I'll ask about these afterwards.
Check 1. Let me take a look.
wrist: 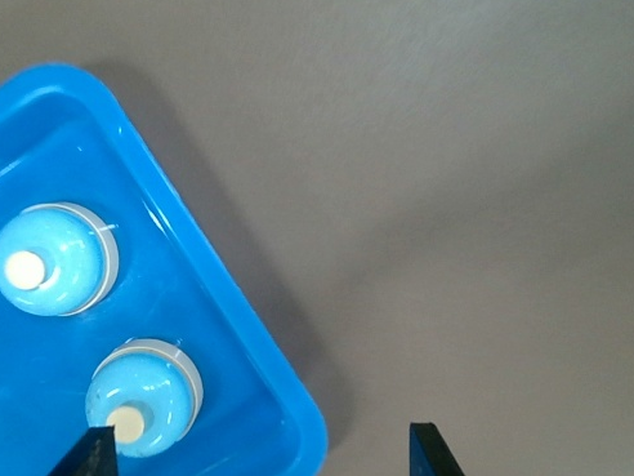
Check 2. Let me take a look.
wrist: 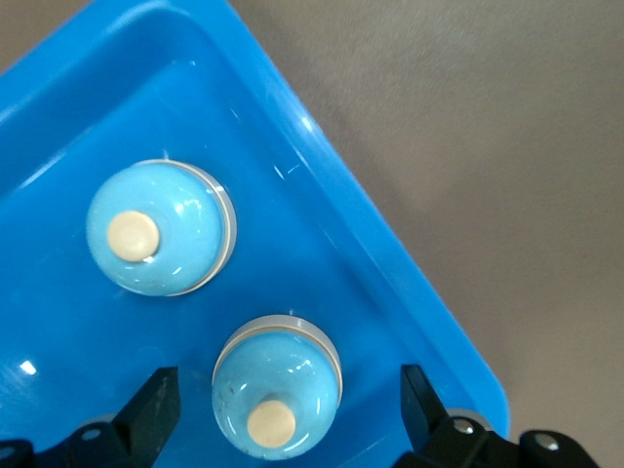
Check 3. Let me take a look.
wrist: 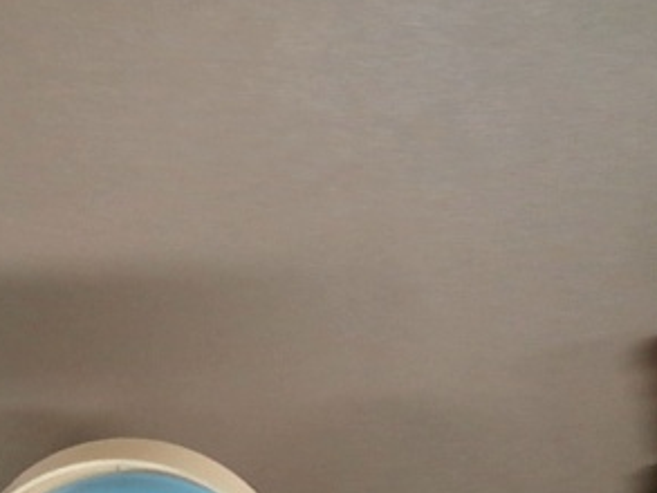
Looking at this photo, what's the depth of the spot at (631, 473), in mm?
246 millimetres
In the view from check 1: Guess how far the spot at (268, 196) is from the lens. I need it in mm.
284 millimetres
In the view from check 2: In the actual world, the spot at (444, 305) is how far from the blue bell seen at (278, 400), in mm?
82 millimetres
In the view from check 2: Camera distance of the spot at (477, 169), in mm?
187 millimetres
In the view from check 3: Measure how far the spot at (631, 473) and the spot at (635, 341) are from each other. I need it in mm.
36 millimetres
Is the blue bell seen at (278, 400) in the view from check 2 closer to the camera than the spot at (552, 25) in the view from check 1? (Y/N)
Y
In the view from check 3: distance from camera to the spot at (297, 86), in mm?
229 millimetres
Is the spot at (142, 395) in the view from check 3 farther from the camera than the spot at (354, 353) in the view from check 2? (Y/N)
Y
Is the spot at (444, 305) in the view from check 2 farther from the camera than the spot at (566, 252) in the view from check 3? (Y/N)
N
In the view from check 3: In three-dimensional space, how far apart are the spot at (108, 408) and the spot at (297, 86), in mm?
99 millimetres
